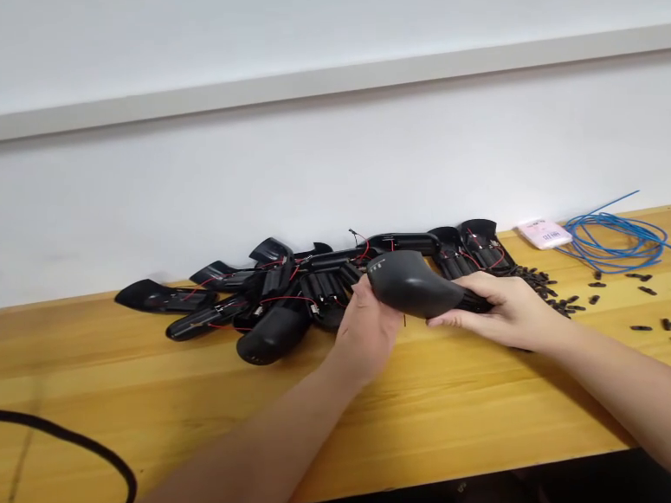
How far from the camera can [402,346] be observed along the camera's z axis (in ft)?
1.071

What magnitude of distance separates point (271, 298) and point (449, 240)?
11.23 inches

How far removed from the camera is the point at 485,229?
0.423 metres

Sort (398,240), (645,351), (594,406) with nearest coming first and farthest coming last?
(594,406)
(645,351)
(398,240)

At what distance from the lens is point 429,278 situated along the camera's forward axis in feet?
0.702

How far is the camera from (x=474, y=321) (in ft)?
0.715

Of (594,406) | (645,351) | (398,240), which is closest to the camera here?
(594,406)

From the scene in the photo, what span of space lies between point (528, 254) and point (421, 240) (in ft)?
0.587

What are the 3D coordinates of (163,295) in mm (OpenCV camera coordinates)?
(-280, 102, 545)

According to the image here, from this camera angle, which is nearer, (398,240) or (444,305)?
(444,305)

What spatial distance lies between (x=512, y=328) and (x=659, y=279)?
0.307 m

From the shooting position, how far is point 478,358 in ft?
0.932

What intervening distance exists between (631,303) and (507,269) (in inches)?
6.49

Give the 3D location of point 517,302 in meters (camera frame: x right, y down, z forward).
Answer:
(0.151, 0.057, 0.200)

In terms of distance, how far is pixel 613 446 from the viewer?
6.86 inches

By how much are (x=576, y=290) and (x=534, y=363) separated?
155 mm

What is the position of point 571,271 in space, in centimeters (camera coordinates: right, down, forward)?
(34.4, 3.6, 33.8)

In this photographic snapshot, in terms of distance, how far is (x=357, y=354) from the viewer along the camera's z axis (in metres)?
0.223

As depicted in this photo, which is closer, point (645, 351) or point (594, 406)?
point (594, 406)

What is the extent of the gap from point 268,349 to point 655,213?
67.9 centimetres

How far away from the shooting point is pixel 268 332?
13.54 inches

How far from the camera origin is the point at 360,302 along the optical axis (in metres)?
0.234
